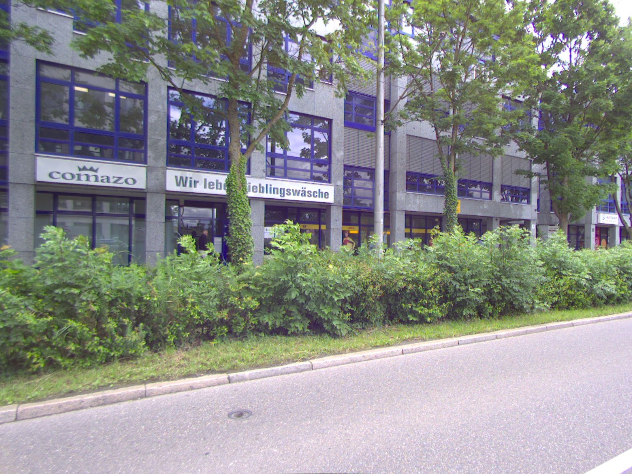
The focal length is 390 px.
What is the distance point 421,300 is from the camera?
6.89 m

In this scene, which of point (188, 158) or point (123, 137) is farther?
point (123, 137)

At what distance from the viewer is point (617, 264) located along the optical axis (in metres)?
10.4

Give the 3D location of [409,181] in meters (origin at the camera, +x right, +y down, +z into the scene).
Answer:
(4.79, -2.72, 19.75)

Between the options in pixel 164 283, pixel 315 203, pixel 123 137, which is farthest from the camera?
pixel 315 203

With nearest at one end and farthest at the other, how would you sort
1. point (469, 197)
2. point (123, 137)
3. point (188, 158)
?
1. point (188, 158)
2. point (123, 137)
3. point (469, 197)

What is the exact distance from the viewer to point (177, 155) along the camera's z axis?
1428cm

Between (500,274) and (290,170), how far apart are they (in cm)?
1060

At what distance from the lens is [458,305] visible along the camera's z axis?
735 centimetres

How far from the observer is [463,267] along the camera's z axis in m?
7.31

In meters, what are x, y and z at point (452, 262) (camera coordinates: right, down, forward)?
(2.54, 0.45, 7.17)

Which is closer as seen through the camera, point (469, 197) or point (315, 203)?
point (315, 203)

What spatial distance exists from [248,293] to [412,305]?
297 centimetres

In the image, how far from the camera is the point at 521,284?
8.02 m

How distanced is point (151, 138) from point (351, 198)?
901 centimetres

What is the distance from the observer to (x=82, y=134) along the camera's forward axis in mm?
12940

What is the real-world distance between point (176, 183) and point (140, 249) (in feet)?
13.6

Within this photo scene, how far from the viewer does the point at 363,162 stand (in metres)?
18.8

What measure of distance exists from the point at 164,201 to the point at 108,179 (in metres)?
3.96

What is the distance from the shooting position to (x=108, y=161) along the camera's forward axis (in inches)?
512

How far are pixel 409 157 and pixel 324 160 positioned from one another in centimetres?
508

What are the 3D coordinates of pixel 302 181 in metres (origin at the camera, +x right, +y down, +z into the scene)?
(-0.55, -2.26, 16.45)

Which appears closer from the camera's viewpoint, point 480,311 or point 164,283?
point 164,283
